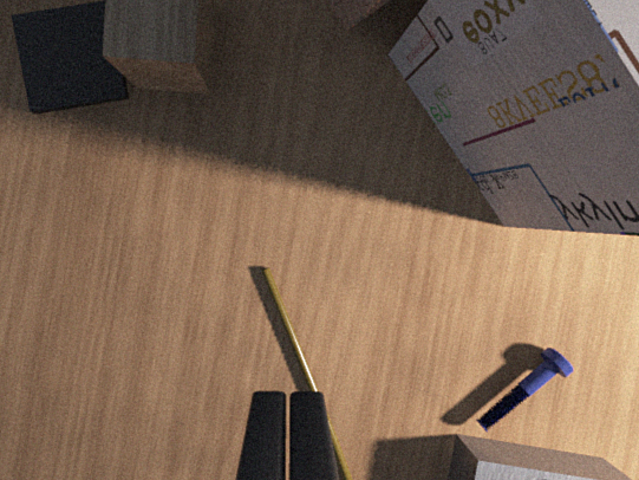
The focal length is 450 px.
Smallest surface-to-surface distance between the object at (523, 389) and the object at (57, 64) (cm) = 23.7 cm
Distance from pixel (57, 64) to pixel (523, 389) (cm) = 27.9 cm
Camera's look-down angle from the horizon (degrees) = 83°
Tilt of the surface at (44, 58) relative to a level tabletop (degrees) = 0°
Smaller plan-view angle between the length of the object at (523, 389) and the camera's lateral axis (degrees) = 40°
